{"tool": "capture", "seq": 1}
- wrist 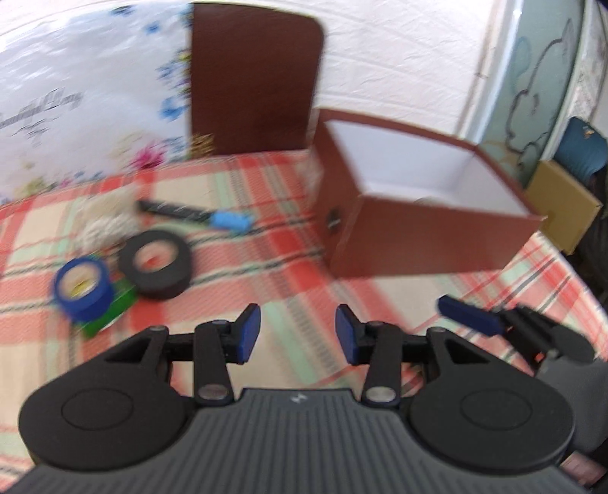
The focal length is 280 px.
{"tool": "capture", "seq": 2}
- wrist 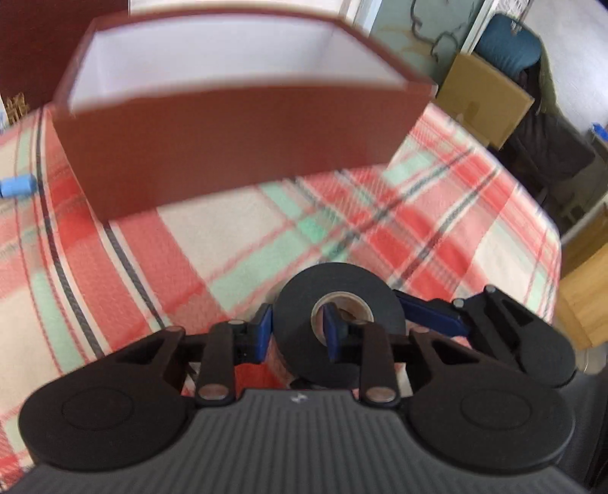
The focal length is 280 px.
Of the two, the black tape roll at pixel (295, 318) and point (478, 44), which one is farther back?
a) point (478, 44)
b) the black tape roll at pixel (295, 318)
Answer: a
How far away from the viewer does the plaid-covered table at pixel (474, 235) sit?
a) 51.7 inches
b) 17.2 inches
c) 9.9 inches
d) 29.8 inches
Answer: c
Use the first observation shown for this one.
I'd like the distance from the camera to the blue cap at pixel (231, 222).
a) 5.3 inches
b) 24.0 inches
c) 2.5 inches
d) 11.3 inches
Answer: d
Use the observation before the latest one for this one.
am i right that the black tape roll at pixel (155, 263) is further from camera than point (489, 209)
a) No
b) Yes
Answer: a
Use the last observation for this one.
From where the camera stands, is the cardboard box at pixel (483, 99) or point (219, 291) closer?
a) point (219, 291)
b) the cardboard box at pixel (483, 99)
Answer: a
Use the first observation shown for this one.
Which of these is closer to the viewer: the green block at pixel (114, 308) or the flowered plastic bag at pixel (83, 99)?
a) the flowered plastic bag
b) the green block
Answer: b
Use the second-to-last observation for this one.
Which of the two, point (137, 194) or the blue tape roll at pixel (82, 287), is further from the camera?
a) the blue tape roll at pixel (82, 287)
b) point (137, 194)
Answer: b
